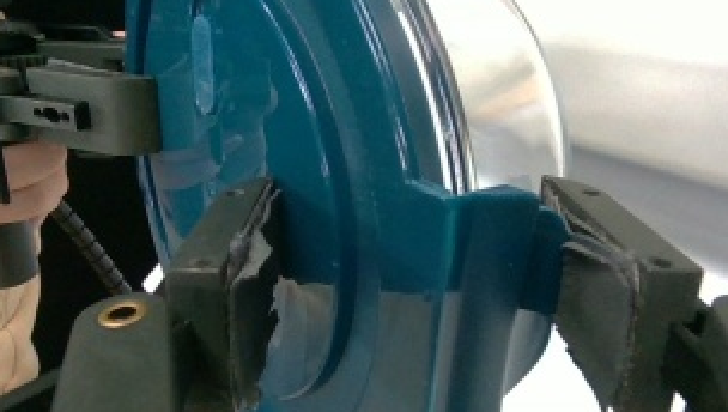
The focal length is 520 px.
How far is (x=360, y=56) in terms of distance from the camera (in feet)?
0.24

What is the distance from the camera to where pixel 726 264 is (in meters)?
0.26

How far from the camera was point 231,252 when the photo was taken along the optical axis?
0.07 metres

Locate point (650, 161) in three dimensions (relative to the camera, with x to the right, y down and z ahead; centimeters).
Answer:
(16.4, -2.6, 29.7)

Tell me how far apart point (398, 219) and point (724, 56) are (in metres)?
0.32

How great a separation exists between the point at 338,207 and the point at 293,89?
0.075 ft

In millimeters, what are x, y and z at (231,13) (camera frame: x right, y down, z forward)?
(-26, -38, 101)

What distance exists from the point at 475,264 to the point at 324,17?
0.04 m

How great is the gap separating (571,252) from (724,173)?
249mm

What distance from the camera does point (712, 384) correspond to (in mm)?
61

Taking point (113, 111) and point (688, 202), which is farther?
point (688, 202)

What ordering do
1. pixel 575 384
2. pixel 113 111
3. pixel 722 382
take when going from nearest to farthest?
pixel 722 382
pixel 113 111
pixel 575 384

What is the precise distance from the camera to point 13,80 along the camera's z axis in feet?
0.51

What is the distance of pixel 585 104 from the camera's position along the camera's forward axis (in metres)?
0.34

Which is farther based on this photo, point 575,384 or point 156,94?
point 575,384

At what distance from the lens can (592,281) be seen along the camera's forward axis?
0.243ft

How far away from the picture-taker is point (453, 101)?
0.244 feet

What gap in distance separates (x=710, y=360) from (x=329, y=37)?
6.6 centimetres

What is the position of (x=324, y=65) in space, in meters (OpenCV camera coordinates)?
(-0.006, -0.022, 0.081)

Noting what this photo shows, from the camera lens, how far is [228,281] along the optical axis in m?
0.07

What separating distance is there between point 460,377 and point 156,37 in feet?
0.43

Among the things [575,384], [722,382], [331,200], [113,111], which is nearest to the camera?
[722,382]
